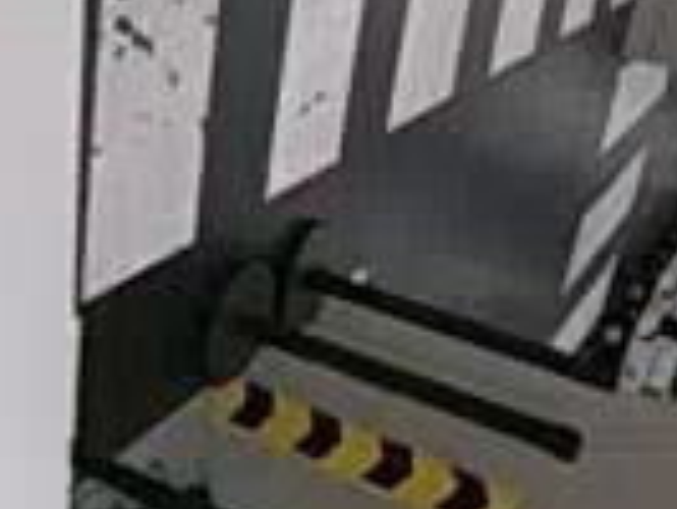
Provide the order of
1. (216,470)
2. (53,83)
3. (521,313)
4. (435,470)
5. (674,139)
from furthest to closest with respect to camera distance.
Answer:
(674,139) → (521,313) → (216,470) → (435,470) → (53,83)

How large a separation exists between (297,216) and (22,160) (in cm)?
234.4

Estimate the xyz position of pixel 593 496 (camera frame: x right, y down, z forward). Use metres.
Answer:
(0.602, 0.579, 2.702)

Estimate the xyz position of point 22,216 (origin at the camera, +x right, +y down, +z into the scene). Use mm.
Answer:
(-186, -23, 635)

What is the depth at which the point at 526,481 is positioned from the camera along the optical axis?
106.82 inches

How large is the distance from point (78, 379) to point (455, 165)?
2.218 metres

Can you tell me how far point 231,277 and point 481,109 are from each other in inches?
71.25

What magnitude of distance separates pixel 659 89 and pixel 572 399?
216.37 inches

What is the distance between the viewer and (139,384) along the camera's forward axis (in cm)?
244.4

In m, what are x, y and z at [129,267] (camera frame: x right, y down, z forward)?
(-0.433, 0.026, 2.252)

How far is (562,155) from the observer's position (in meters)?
5.836

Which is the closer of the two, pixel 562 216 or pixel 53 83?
pixel 53 83

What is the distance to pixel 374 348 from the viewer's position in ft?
10.985

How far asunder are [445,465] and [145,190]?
97.7cm

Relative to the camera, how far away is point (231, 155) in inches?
98.63

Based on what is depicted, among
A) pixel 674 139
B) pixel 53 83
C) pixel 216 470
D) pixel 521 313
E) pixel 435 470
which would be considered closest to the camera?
pixel 53 83

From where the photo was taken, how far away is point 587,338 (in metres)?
9.187

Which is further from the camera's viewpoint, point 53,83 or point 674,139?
point 674,139

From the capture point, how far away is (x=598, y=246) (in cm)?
792.7

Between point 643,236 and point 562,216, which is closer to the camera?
point 562,216

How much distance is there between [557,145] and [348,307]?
2628mm

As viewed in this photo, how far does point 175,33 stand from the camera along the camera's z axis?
6.962 feet

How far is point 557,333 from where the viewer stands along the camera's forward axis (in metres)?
7.624
